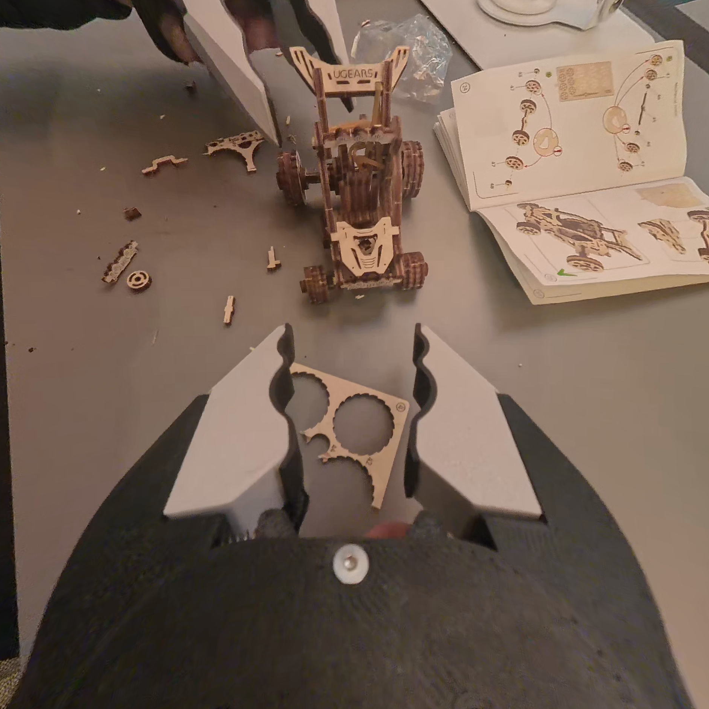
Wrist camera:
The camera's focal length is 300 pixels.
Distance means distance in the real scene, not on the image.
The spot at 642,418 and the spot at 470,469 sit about 16.1 centimetres from each other.
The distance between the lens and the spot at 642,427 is 16.2 centimetres.
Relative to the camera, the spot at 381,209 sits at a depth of 16.5 centimetres.
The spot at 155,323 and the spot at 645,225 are 30.8 centimetres apart.
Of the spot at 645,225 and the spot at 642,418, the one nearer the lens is the spot at 642,418.
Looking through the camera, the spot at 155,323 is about 18.1 centimetres away.
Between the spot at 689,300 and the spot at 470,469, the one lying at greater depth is the spot at 689,300.
